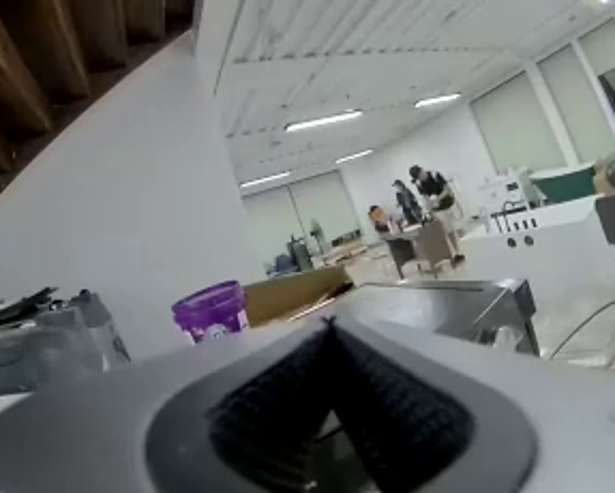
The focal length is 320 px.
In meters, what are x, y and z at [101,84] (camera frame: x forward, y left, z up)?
(1.417, 1.125, 0.809)

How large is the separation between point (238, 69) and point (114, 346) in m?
2.26

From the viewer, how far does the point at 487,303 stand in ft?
1.78

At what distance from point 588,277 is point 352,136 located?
12.956 ft

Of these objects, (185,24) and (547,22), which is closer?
(185,24)

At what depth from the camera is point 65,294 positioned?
143.4cm

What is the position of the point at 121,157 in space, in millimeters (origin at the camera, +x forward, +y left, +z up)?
(1567, 1015, 438)

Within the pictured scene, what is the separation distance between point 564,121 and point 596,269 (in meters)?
3.50

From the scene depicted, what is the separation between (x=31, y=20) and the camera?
2.496 ft

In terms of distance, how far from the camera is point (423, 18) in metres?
2.39

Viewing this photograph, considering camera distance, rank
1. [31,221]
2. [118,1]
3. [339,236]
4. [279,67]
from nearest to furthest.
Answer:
[118,1] < [31,221] < [279,67] < [339,236]

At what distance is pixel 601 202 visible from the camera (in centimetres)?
174.7

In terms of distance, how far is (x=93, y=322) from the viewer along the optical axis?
1079 mm

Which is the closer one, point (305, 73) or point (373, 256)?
point (305, 73)

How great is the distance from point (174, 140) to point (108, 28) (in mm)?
718

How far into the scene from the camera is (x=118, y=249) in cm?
157.9

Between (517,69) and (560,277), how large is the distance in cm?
395.5

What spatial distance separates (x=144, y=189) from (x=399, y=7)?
7.974 feet

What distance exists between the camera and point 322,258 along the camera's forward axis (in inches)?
229.51

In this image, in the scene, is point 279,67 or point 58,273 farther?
point 279,67

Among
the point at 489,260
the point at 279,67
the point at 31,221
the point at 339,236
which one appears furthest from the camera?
the point at 339,236

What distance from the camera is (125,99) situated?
5.077ft

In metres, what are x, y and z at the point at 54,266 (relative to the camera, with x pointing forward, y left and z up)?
(1.409, 1.241, -0.161)
